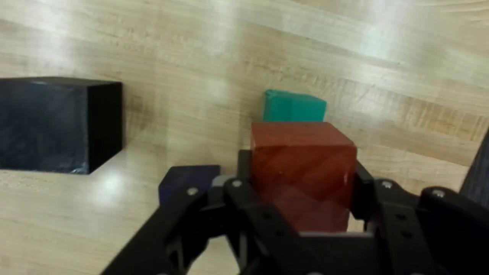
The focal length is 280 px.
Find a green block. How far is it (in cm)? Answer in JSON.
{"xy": [295, 108], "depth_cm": 22.6}
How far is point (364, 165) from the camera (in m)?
0.290
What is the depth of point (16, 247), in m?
0.302
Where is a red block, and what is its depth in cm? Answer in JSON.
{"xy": [301, 164], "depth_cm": 13.5}
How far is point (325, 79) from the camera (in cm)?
26.8
